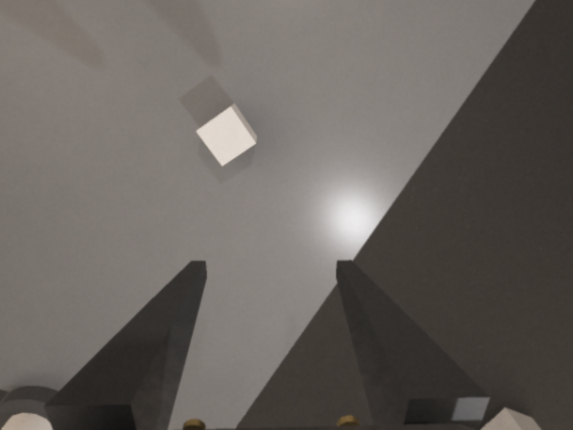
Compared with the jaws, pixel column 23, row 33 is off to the left.
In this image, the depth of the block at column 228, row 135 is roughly 0.24 metres.
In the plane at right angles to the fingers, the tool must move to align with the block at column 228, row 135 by 0.03 metres left and 0.05 metres up.
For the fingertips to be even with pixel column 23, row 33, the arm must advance 0.14 metres.
